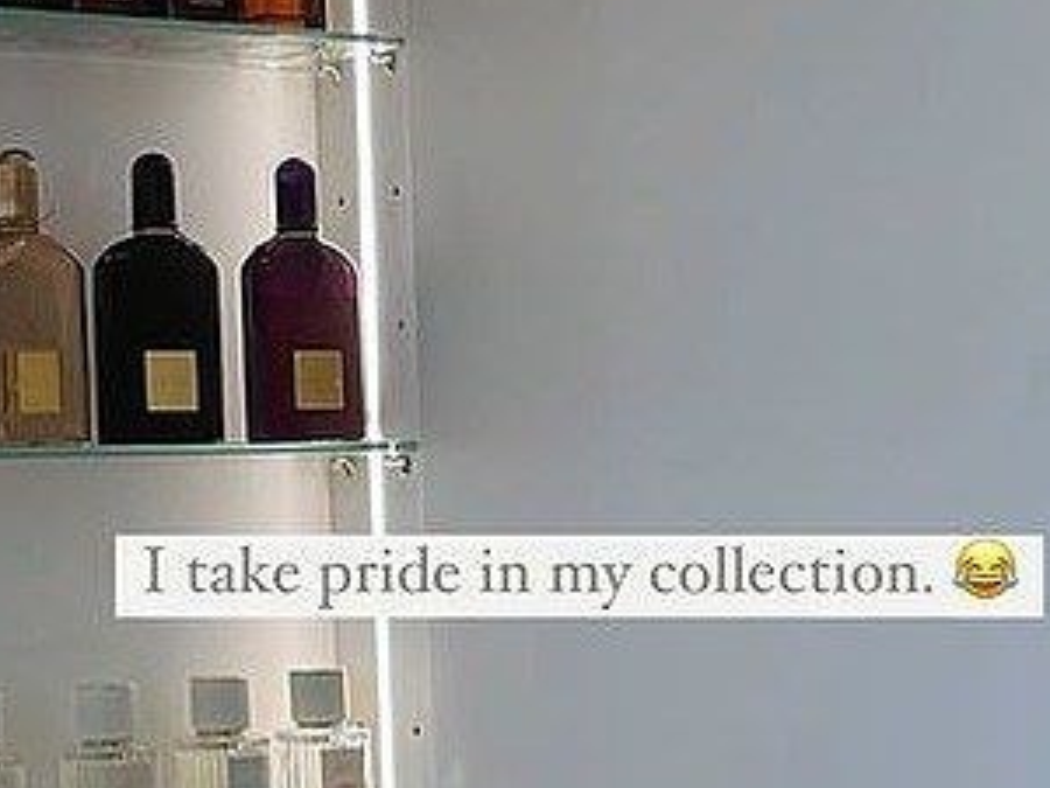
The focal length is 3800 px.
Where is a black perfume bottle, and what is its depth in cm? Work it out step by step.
Pixel: (155, 323)
Edges: (152, 152), (159, 443)
Apparent span = sqrt((159 - 152)^2 + (443 - 152)^2) = 291 px
Physical span ≈ 15.0 cm
Distance from the camera = focal length * physical span / apparent span = 3800 * 15.0 / 291 = 195.9 cm
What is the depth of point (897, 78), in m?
1.660
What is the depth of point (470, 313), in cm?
194.8
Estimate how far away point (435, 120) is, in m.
1.980
